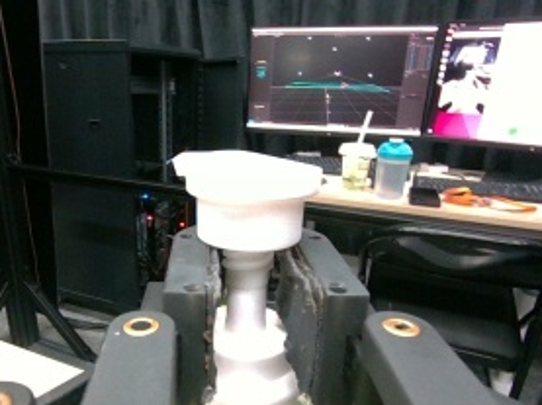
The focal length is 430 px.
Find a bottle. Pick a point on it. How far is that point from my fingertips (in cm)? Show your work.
Where the fingertips would meet: pixel (244, 259), depth ~ 11.2 cm
Bottle: pixel (394, 151), depth ~ 111.6 cm
Forward = object depth - fingertip depth = 111.6 - 11.2 = 100.4 cm
Right of the fingertips ~ 47.5 cm
Down from the fingertips ~ -22.4 cm
Total distance = sqrt(forward**2 + right**2 + down**2) = sqrt(100.4**2 + 47.5**2 + (-22.4)**2) = 113.3 cm
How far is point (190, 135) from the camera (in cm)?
212.0
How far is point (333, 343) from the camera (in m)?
0.08
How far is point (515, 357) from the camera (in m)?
1.04
